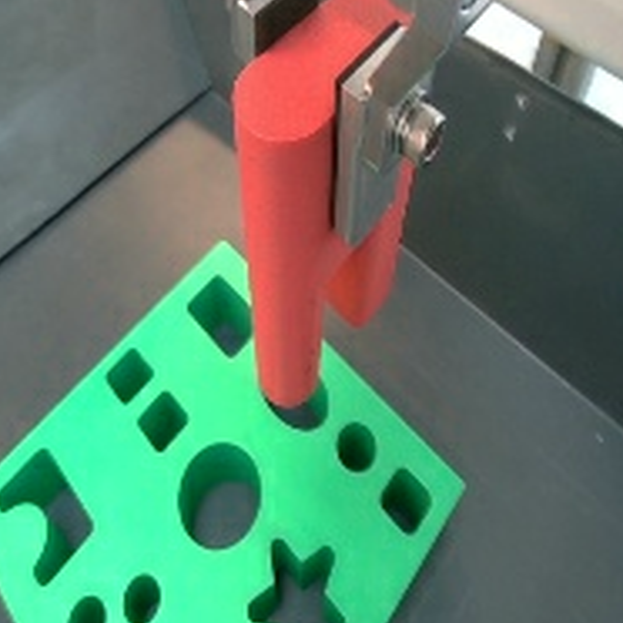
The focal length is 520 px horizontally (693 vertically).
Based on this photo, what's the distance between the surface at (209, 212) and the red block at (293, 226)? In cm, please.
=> Roughly 39.3cm.
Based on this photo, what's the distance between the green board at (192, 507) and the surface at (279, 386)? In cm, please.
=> Roughly 21.8cm.
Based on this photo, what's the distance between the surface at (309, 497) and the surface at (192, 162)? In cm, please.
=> Roughly 31.1cm.
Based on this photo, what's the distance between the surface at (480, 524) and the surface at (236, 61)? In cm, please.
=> Roughly 39.6cm.
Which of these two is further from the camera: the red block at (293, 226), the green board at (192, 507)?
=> The green board.
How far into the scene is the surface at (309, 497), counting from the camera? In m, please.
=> Roughly 0.334m.
